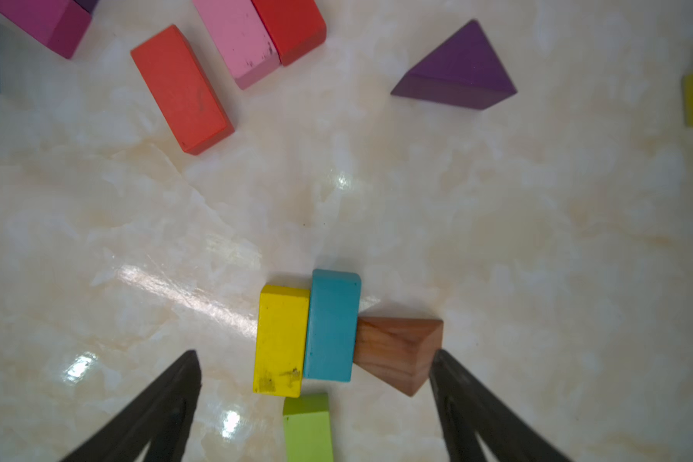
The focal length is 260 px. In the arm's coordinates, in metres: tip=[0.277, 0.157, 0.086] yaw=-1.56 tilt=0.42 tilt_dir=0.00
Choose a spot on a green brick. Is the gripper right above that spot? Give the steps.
Green brick: pixel (307, 428)
Where the gripper would land: (316, 305)
Gap right in the image ≈ -0.005 m
Gap up in the image ≈ -0.077 m
Image right, in the arm's axes = (cos(yaw), sin(yaw)) = (cos(-1.56), sin(-1.56)) = (0.011, -1.000)
Image up, in the arm's axes = (-sin(yaw), cos(yaw)) = (1.000, 0.011)
Move = gap right × image right + gap up × image up = -0.005 × (0.011, -1.000) + (-0.077) × (1.000, 0.011) = (-0.077, 0.004) m
New position = tip + move = (0.277, 0.157) + (-0.077, 0.004) = (0.200, 0.161) m
Length of the move = √((-0.077)² + 0.004²) = 0.077 m
Lined up (within 0.02 m)? 0.077 ≥ 0.02, so no
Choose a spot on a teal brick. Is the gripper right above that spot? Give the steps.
Teal brick: pixel (332, 324)
Where the gripper would land: (316, 305)
Gap right in the image ≈ 0.010 m
Gap up in the image ≈ -0.012 m
Image right, in the arm's axes = (cos(yaw), sin(yaw)) = (cos(-1.56), sin(-1.56)) = (0.011, -1.000)
Image up, in the arm's axes = (-sin(yaw), cos(yaw)) = (1.000, 0.011)
Move = gap right × image right + gap up × image up = 0.010 × (0.011, -1.000) + (-0.012) × (1.000, 0.011) = (-0.012, -0.010) m
New position = tip + move = (0.277, 0.157) + (-0.012, -0.010) = (0.265, 0.147) m
Length of the move = √((-0.012)² + (-0.010)²) = 0.016 m
Lined up (within 0.02 m)? 0.016 < 0.02, so yes
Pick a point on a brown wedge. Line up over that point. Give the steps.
Brown wedge: pixel (398, 351)
Where the gripper would land: (316, 305)
Gap right in the image ≈ 0.051 m
Gap up in the image ≈ -0.028 m
Image right, in the arm's axes = (cos(yaw), sin(yaw)) = (cos(-1.56), sin(-1.56)) = (0.011, -1.000)
Image up, in the arm's axes = (-sin(yaw), cos(yaw)) = (1.000, 0.011)
Move = gap right × image right + gap up × image up = 0.051 × (0.011, -1.000) + (-0.028) × (1.000, 0.011) = (-0.027, -0.051) m
New position = tip + move = (0.277, 0.157) + (-0.027, -0.051) = (0.250, 0.106) m
Length of the move = √((-0.027)² + (-0.051)²) = 0.058 m
Already lined up (within 0.02 m)? 0.058 ≥ 0.02, so no
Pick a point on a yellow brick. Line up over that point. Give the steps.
Yellow brick: pixel (282, 340)
Where the gripper would land: (316, 305)
Gap right in the image ≈ -0.021 m
Gap up in the image ≈ -0.022 m
Image right, in the arm's axes = (cos(yaw), sin(yaw)) = (cos(-1.56), sin(-1.56)) = (0.011, -1.000)
Image up, in the arm's axes = (-sin(yaw), cos(yaw)) = (1.000, 0.011)
Move = gap right × image right + gap up × image up = -0.021 × (0.011, -1.000) + (-0.022) × (1.000, 0.011) = (-0.022, 0.021) m
New position = tip + move = (0.277, 0.157) + (-0.022, 0.021) = (0.255, 0.178) m
Length of the move = √((-0.022)² + 0.021²) = 0.030 m
Already lined up (within 0.02 m)? 0.030 ≥ 0.02, so no
